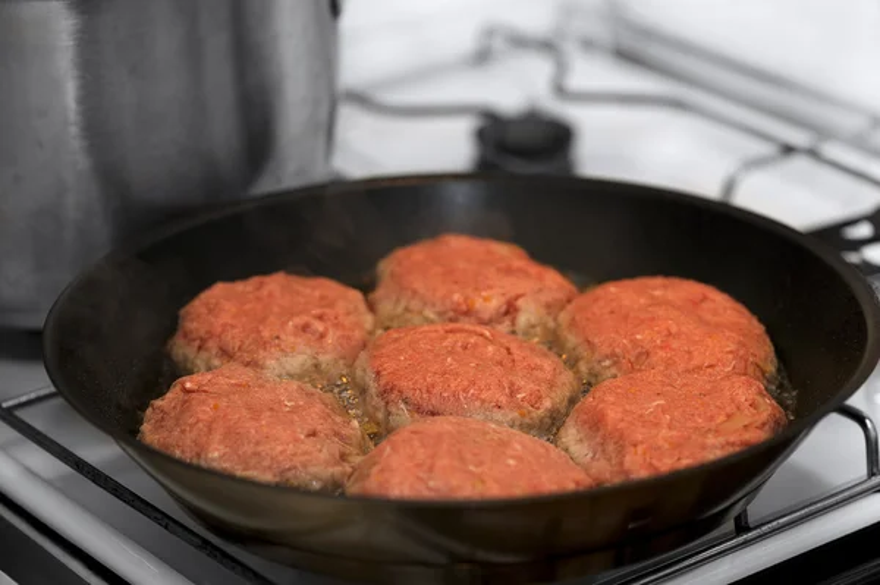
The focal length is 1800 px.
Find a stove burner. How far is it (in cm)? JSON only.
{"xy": [525, 144], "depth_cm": 100.2}
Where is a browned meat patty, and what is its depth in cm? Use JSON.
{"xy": [464, 464], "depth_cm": 64.6}
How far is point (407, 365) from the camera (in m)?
0.72
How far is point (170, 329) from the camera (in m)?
0.79
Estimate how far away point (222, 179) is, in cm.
84.1
